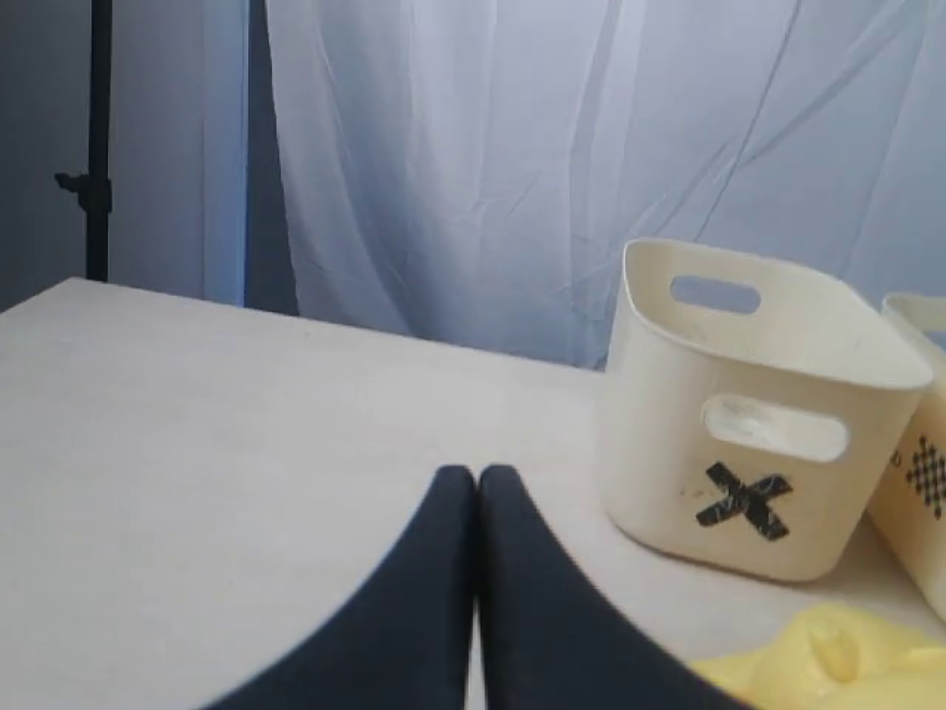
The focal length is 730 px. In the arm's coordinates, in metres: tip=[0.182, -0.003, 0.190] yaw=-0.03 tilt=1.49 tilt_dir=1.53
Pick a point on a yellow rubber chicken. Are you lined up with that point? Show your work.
Yellow rubber chicken: at (838, 657)
Going straight down, the gripper lands: below the picture
Offset right in the picture ~ 0.182 m
Offset up in the picture ~ 0.126 m
Picture right, in the arm's axes = (cos(yaw), sin(yaw)) = (cos(-0.03), sin(-0.03)) = (1.000, -0.030)
Picture up, in the arm's axes = (-sin(yaw), cos(yaw)) = (0.030, 1.000)
Move = offset right * picture right + offset up * picture up = 0.182 * (1.000, -0.030) + 0.126 * (0.030, 1.000) = (0.186, 0.121) m
Goal = tip + move = (0.182, -0.003) + (0.186, 0.121) = (0.368, 0.118) m
Distance to move = sqrt(0.186**2 + 0.121**2) = 0.222 m
Lined up (within 0.02 m)? 0.222 >= 0.02, so no
